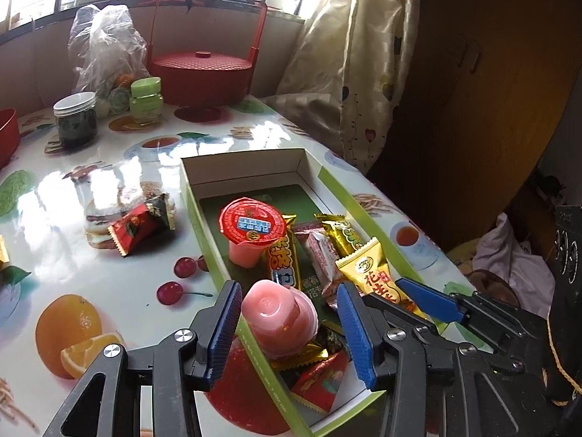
Scrolling through this picture from its lower end, which of the red-and-black sweet wrapper at <139, 227> or the upturned pink plastic jelly cup at <279, 323> do you come across first?
the upturned pink plastic jelly cup
If the robot finishes with the red foil lid at <250, 231> and moves on to the red-and-black sweet wrapper at <139, 227>, is its sideways motion in the image to the left or right?
left
Counting items across the picture from one side, which side, left or right, should you count from for the red foil lid at <250, 231> to be counted after the red-and-black sweet wrapper at <139, 227>?
left
